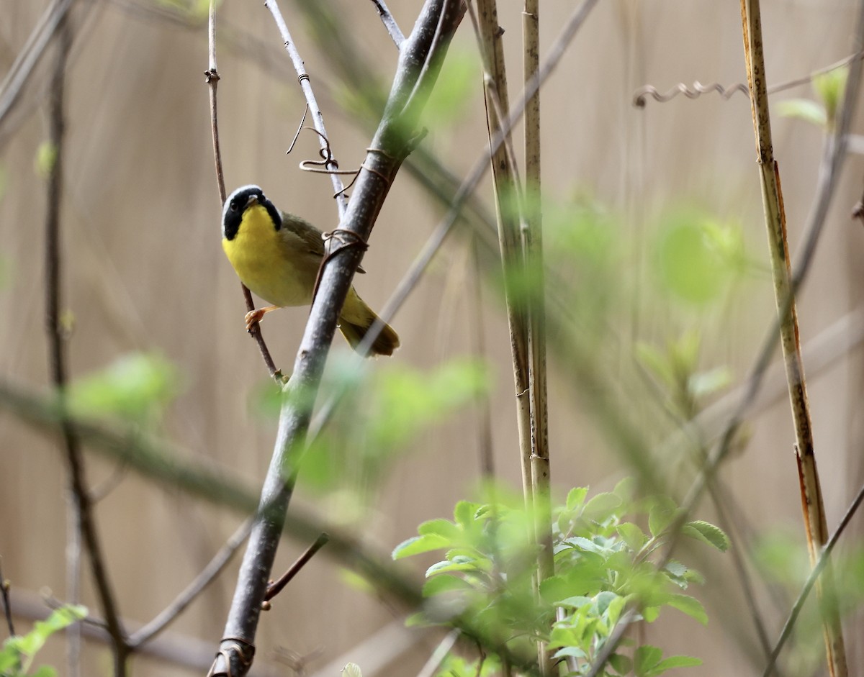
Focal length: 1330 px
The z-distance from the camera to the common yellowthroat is 61 cm.
